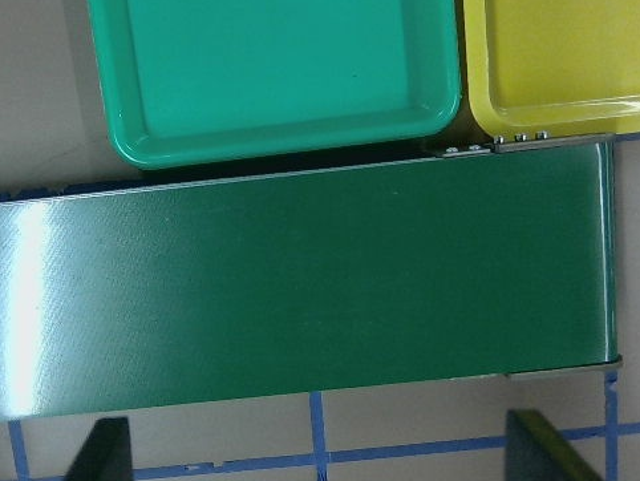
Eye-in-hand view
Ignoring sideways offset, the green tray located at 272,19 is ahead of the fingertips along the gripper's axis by 312 millimetres.
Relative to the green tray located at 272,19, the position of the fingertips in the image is lower.
